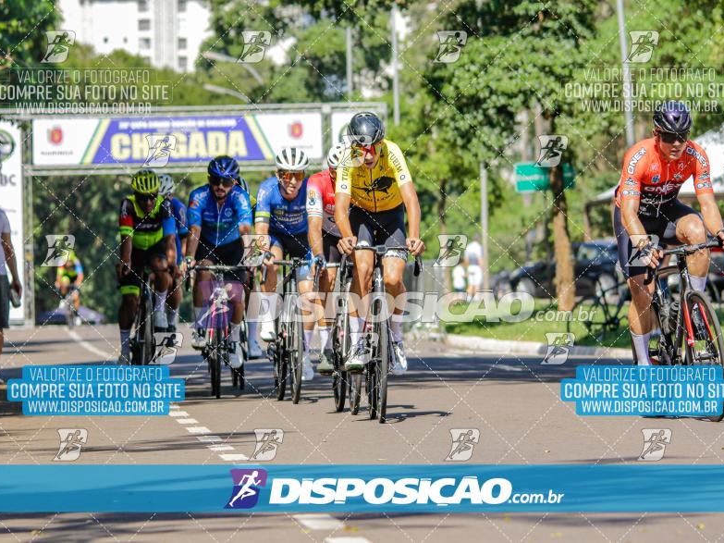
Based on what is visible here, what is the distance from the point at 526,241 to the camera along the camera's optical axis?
58.8 m

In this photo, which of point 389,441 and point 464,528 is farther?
point 389,441

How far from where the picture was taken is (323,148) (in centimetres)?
4263

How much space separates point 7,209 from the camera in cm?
4591

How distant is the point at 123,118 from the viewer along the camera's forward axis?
4226cm

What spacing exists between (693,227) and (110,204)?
191 feet

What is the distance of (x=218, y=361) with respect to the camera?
1435cm

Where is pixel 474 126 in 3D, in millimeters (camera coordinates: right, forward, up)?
(1999, 27878, 2573)

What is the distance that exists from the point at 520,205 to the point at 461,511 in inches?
2784

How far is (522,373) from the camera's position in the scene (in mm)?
16957

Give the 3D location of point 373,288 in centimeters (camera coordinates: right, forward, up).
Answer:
(8, 1150, -12)

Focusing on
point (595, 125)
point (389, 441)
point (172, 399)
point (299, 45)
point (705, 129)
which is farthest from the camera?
point (299, 45)

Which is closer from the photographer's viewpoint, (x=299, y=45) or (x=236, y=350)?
(x=236, y=350)

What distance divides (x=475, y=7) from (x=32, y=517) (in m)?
21.9

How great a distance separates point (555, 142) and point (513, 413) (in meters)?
13.7

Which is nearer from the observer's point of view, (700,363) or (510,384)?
(700,363)

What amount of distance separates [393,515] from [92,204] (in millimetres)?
61147

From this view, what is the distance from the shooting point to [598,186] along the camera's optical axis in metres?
65.6

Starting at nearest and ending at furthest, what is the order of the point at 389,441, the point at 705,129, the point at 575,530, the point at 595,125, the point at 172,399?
the point at 575,530 → the point at 389,441 → the point at 172,399 → the point at 595,125 → the point at 705,129

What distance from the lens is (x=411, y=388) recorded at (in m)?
15.2

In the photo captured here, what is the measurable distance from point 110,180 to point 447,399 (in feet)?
183

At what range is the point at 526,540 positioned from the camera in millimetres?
6605

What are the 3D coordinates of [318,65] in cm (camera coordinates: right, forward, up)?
(-200, 7245, 949)
